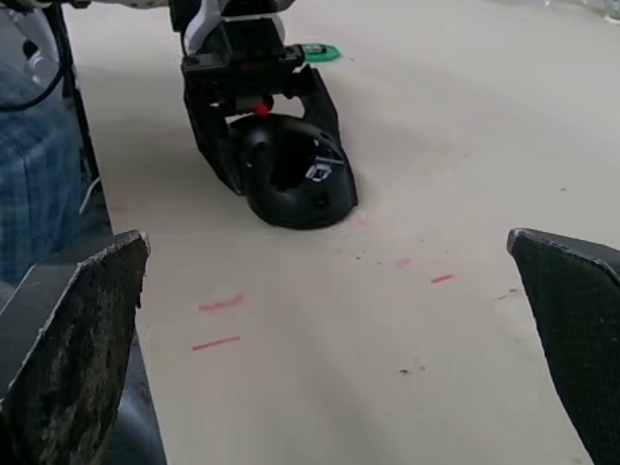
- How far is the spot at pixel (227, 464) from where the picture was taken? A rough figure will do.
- approx. 17 cm
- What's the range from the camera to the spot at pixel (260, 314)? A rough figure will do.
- approx. 23 cm
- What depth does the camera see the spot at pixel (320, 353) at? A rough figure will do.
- approx. 21 cm
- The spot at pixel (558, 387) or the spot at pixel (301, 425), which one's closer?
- the spot at pixel (558, 387)
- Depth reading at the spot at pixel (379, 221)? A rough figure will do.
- approx. 29 cm
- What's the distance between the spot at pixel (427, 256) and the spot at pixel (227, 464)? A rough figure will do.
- approx. 14 cm
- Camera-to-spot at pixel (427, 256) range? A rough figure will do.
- approx. 26 cm
